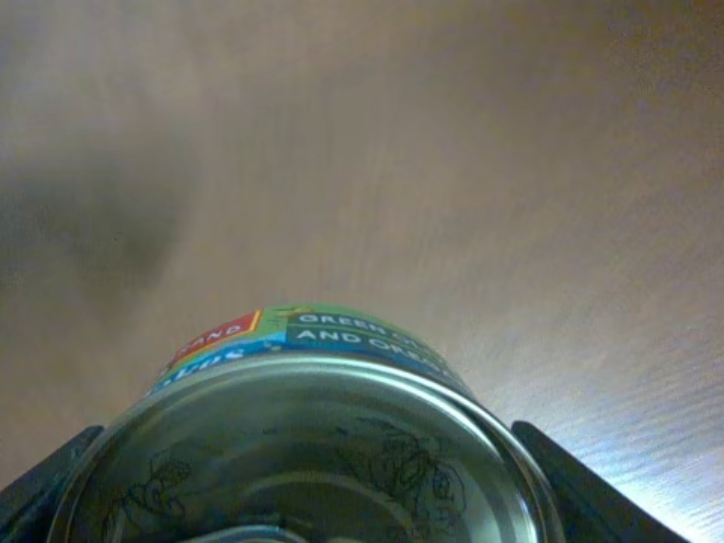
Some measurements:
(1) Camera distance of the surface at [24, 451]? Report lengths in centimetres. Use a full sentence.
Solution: From the viewpoint of this photo, the surface at [24, 451] is 23.5 cm away.
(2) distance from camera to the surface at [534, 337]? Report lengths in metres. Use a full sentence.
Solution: Along the camera's viewing axis, the surface at [534, 337] is 0.271 m out.
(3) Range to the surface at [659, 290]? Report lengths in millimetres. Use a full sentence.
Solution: The surface at [659, 290] sits 282 mm from the camera.
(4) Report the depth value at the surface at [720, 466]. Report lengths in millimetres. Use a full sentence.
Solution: The surface at [720, 466] appears at a camera distance of 268 mm.
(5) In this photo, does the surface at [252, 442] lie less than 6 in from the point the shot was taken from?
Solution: yes
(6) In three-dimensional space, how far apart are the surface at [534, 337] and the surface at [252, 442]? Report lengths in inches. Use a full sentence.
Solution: Measured point to point, the surface at [534, 337] and the surface at [252, 442] are 8.9 in apart.
